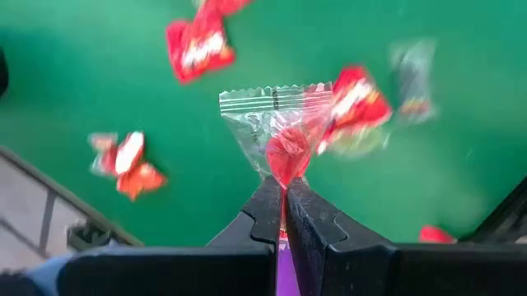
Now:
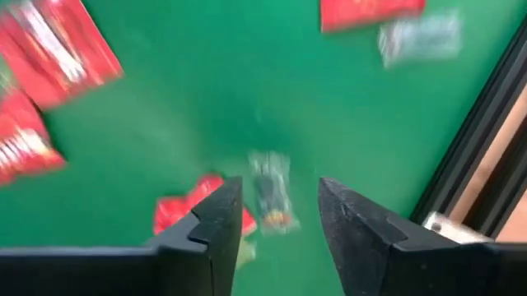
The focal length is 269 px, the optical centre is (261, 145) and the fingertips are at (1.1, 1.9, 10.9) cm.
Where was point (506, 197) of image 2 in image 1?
out of view
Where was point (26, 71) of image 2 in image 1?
out of view
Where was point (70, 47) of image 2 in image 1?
out of view
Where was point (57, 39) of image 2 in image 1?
out of view
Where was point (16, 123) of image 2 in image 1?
[205, 29]
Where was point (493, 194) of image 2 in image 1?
out of view
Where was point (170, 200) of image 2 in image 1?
[315, 86]
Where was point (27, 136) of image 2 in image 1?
[212, 38]
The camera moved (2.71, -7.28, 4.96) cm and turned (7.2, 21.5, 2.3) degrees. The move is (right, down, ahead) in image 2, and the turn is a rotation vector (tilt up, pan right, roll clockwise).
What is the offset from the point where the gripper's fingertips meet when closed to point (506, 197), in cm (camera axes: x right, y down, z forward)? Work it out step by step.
Same point in image 1: out of view, so can't triangulate
Estimated depth ≈ 25.0 cm
Right of the camera ≈ 23.1 cm
Down from the camera ≈ 4.9 cm
Offset = (right, down, depth) - fingertips = (23.1, 4.9, 25.0) - (1.1, 1.9, 10.9) = (22.0, 3.0, 14.1) cm
Between the fingers? no
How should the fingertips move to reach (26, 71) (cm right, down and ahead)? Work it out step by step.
Same point in image 1: out of view, so can't triangulate
Estimated depth ≈ 21.5 cm
Right of the camera ≈ -19.0 cm
Down from the camera ≈ -6.0 cm
Offset = (right, down, depth) - fingertips = (-19.0, -6.0, 21.5) - (1.1, 1.9, 10.9) = (-20.1, -7.9, 10.6) cm
Between the fingers? no
